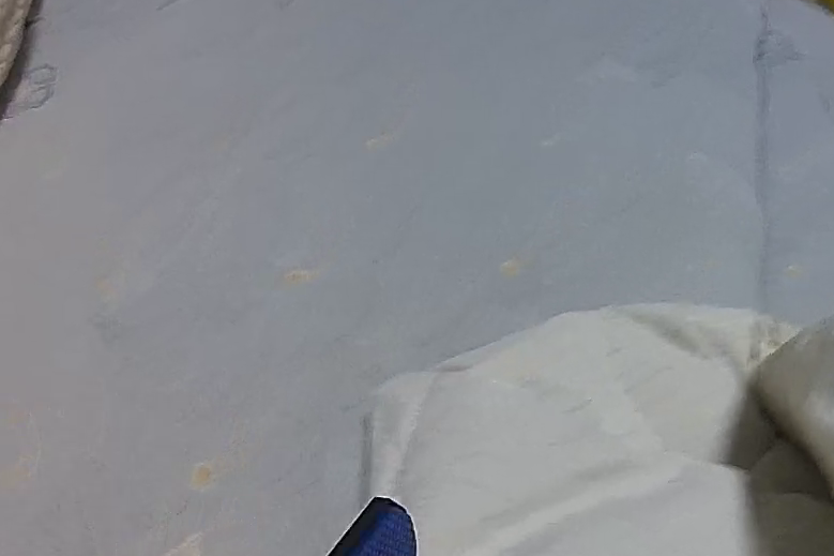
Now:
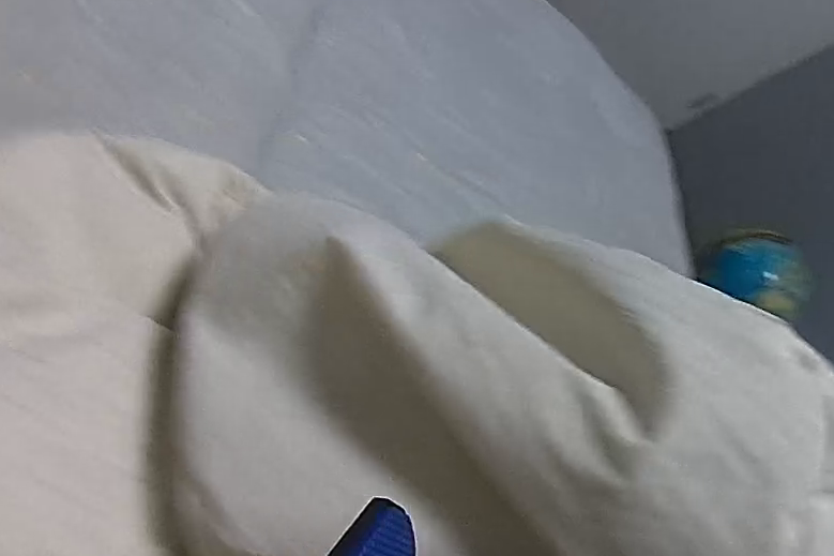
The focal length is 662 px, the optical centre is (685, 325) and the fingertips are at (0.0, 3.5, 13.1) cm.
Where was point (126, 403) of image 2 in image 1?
[735, 545]
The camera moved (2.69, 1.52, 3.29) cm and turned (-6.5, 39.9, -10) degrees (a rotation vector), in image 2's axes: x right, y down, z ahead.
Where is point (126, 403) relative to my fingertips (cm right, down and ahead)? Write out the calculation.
Same point in image 1: (735, 545)
Lens distortion: too large to triangulate
Estimated depth ≈ 17.3 cm
Right of the camera ≈ -20.1 cm
Down from the camera ≈ 2.8 cm
Offset = (right, down, depth) − fingertips = (-20.1, 2.8, 17.3) − (0.0, 3.5, 13.1) = (-20.1, -0.7, 4.2) cm
Is that point where the fingertips would close? no
